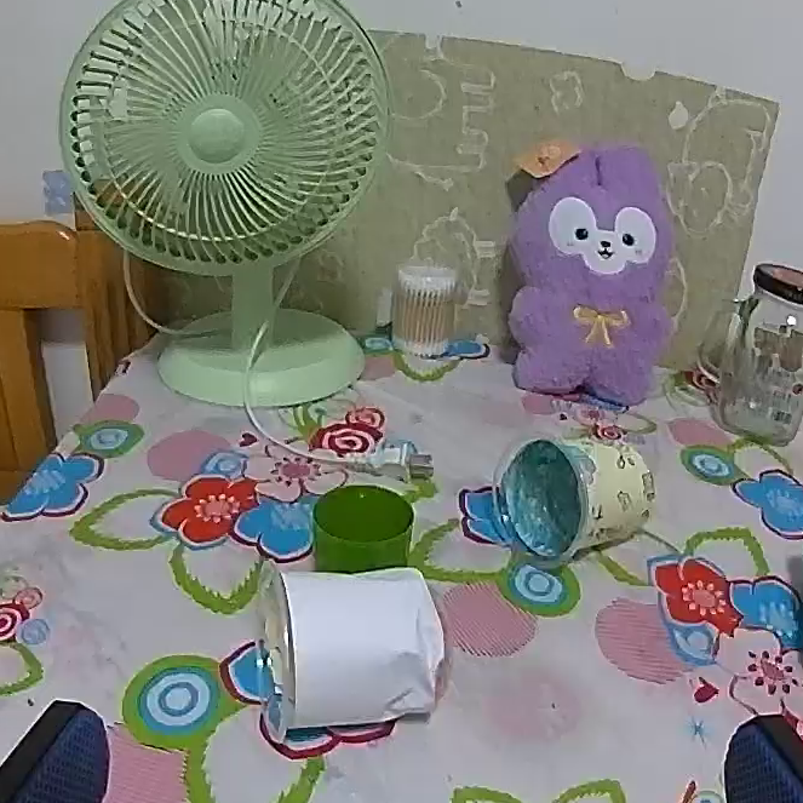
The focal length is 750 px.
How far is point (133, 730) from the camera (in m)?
0.30
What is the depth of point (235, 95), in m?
0.40
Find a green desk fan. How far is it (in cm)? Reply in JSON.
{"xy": [230, 183], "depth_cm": 43.0}
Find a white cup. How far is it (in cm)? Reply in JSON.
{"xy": [355, 648], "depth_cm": 28.3}
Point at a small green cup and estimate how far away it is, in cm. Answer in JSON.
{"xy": [361, 527], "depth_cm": 39.4}
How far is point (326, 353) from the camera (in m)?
0.60
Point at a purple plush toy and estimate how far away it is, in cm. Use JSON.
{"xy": [591, 268], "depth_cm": 57.2}
